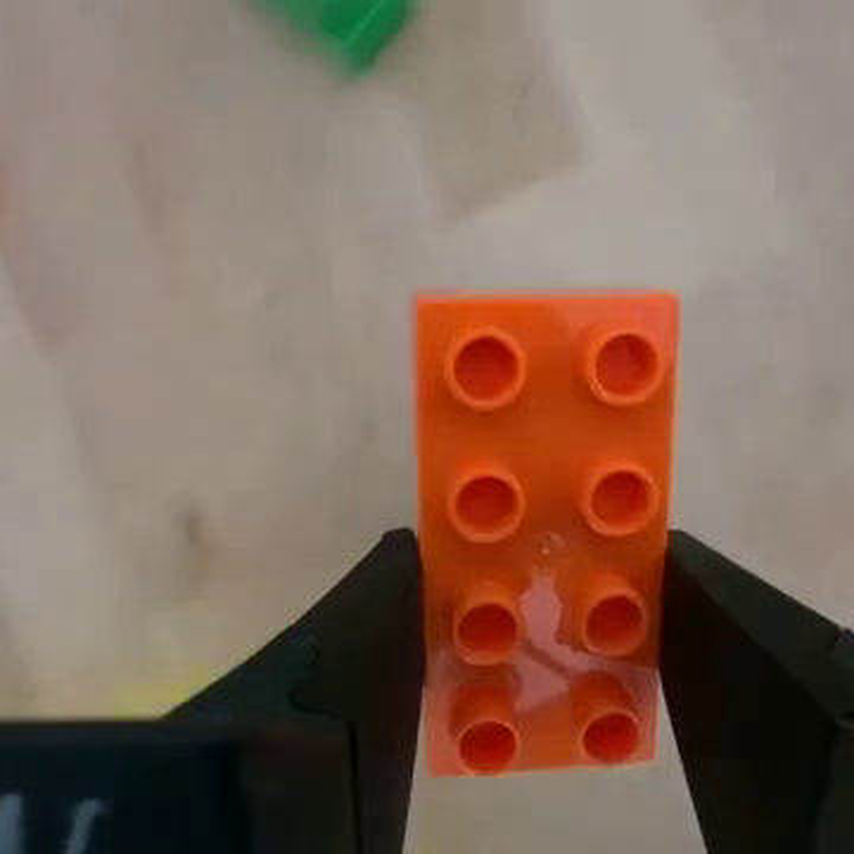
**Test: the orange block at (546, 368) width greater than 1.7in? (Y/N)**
N

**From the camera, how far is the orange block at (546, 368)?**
About 8.9cm from the camera.

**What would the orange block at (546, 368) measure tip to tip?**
Somewhere around 5.9cm.

